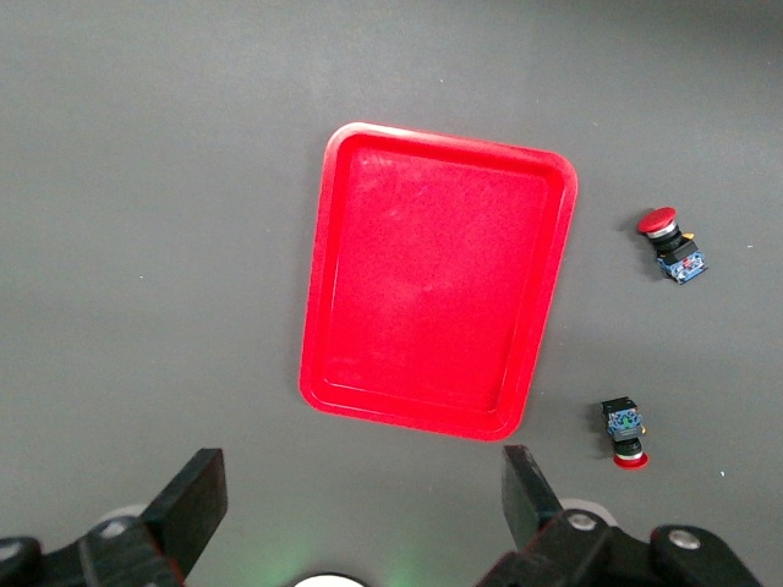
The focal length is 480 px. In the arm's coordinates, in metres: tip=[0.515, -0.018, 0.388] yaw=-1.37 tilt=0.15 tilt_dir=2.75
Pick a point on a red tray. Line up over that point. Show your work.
Red tray: pixel (434, 280)
Spot straight below the gripper: (414, 281)
Gap right in the picture ≈ 0.025 m
Gap up in the picture ≈ 0.000 m
Picture right, in the arm's axes = (cos(yaw), sin(yaw)) = (cos(-1.37), sin(-1.37)) = (0.199, -0.980)
Picture up, in the arm's axes = (-sin(yaw), cos(yaw)) = (0.980, 0.199)
Move = gap right × picture right + gap up × picture up = 0.025 × (0.199, -0.980) + 0.000 × (0.980, 0.199) = (0.005, -0.025) m
Goal = tip + move = (0.515, -0.018) + (0.005, -0.025) = (0.520, -0.043) m
Length of the move = √(0.005² + (-0.025)²) = 0.025 m
Already lined up (within 0.02 m)? 0.025 ≥ 0.02, so no
